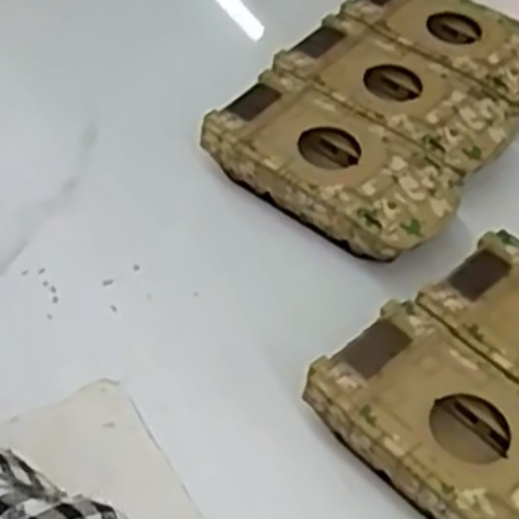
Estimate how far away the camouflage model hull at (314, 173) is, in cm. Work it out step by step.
Endpoints: (213, 110), (428, 240)
Physical size ≈ 9.9 cm
Size in the image = √((428 - 213)² + (240 - 110)²) = 251 px
Focal length ≈ 930 px
Distance from the camera = focal length · physical size / size in the image = 930 · 9.9 / 251 = 36.7 cm
